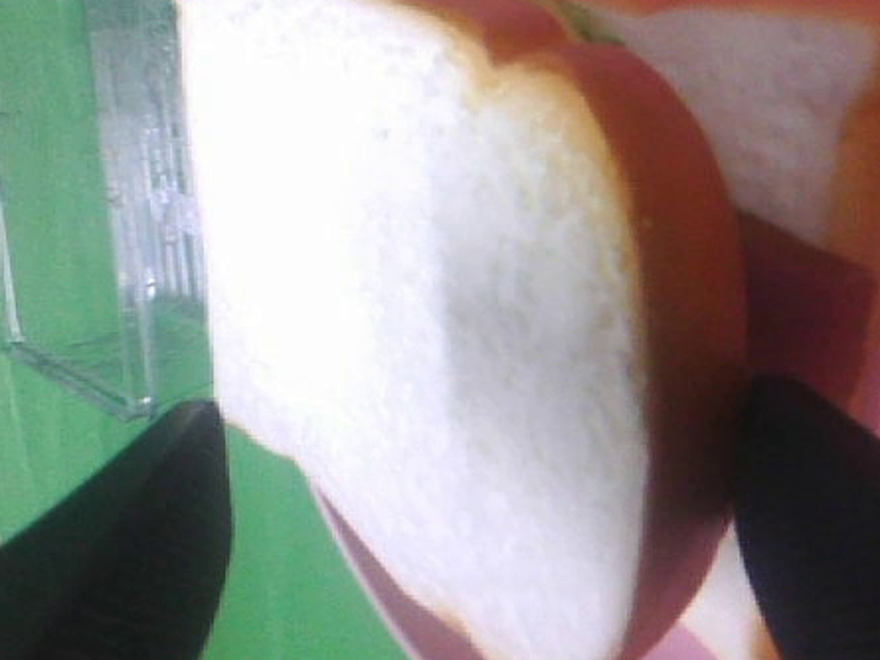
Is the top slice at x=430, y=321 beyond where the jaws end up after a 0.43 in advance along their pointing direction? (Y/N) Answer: Y
